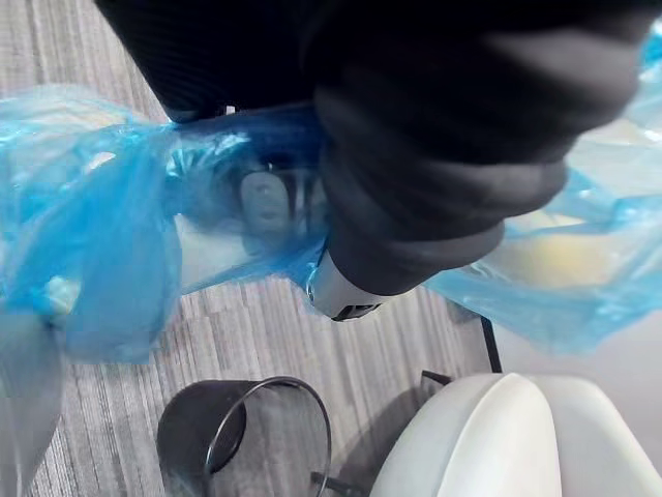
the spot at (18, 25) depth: 49 centimeters
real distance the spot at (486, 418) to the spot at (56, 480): 80 centimeters
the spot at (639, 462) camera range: 82 centimeters
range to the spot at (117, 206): 12 centimeters
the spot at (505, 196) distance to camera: 7 centimeters
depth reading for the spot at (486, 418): 72 centimeters
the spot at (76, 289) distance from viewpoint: 12 centimeters
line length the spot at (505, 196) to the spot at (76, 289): 15 centimeters
